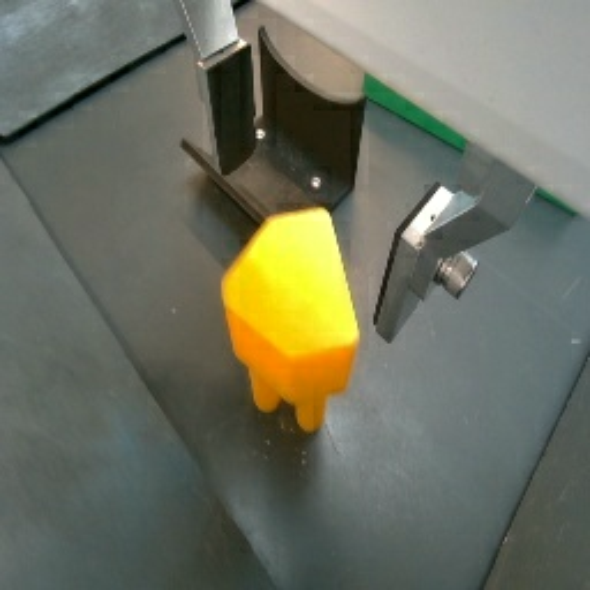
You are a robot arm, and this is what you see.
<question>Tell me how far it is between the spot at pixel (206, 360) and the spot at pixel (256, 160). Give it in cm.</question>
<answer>16.2</answer>
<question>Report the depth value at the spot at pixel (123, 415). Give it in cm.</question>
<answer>21.7</answer>
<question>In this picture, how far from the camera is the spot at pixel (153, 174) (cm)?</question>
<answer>35.4</answer>
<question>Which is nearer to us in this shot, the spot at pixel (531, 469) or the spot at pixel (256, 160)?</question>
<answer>spot at pixel (531, 469)</answer>
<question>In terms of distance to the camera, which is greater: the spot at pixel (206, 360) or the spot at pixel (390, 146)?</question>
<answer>spot at pixel (390, 146)</answer>
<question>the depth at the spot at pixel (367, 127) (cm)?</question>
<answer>38.1</answer>
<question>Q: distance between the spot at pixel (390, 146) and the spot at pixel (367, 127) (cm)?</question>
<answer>3.1</answer>
